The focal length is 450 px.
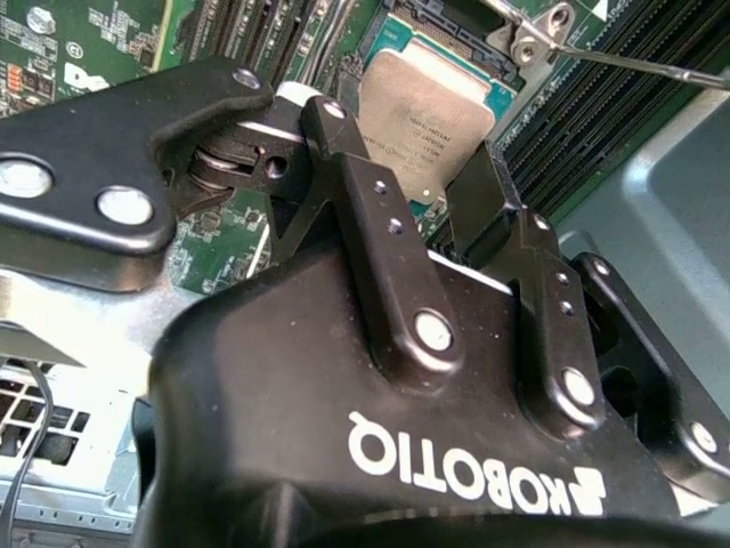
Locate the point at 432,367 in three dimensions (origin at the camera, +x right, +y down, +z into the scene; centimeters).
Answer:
(1.1, 1.5, 7.0)

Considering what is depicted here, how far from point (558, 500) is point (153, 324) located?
0.071 metres

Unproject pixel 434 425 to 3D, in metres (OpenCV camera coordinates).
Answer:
(0.011, 0.025, 0.071)

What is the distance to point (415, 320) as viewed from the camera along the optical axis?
7.4 cm

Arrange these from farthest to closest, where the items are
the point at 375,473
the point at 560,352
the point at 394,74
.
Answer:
the point at 394,74 → the point at 560,352 → the point at 375,473

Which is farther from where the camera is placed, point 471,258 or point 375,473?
point 471,258

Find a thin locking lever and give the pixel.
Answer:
(639, 62)

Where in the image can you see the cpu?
(423, 110)

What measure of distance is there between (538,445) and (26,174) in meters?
0.092

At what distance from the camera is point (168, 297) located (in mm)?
76

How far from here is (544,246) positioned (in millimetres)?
122

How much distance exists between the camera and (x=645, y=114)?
0.536 feet

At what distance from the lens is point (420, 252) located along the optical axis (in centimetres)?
8.7

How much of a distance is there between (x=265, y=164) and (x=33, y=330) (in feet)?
0.216

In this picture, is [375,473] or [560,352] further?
[560,352]

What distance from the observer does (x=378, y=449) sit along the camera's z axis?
0.064 m

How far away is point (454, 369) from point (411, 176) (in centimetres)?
10.9

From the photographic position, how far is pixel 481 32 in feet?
0.481

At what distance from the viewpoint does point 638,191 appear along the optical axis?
0.174m
